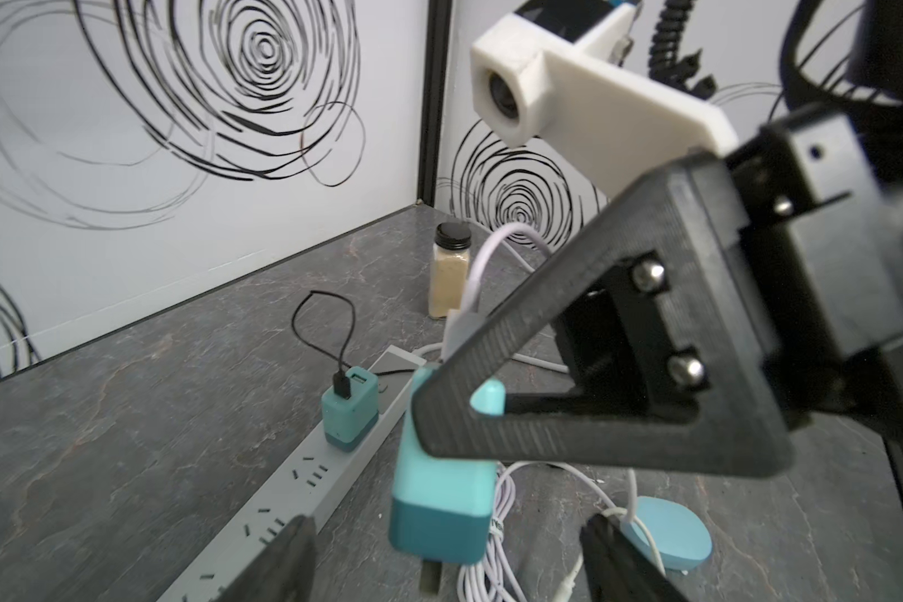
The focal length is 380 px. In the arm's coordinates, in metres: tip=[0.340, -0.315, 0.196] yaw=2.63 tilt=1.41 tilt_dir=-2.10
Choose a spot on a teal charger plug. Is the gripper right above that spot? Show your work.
Teal charger plug: pixel (439, 494)
Where the gripper would land: (446, 523)
Offset right in the picture ≈ -0.003 m
Offset up in the picture ≈ 0.001 m
Picture right, in the arm's axes = (cos(yaw), sin(yaw)) = (cos(2.63), sin(2.63)) = (-0.872, 0.490)
Picture up, in the arm's axes = (-sin(yaw), cos(yaw)) = (-0.490, -0.872)
Move = offset right · picture right + offset up · picture up = -0.003 · (-0.872, 0.490) + 0.001 · (-0.490, -0.872) = (0.002, -0.002) m
New position = tip + move = (0.340, -0.315) + (0.002, -0.002) = (0.342, -0.317) m
Length of the move = √(0.002² + (-0.002)²) = 0.003 m
Lined up (within 0.02 m)? 0.003 < 0.02, so yes
